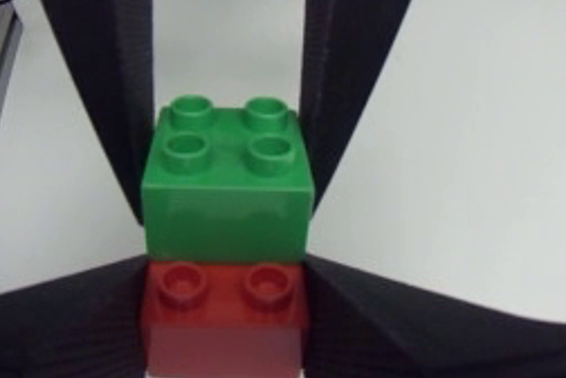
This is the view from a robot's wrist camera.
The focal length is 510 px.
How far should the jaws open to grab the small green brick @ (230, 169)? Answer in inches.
Something like 1.3 inches.
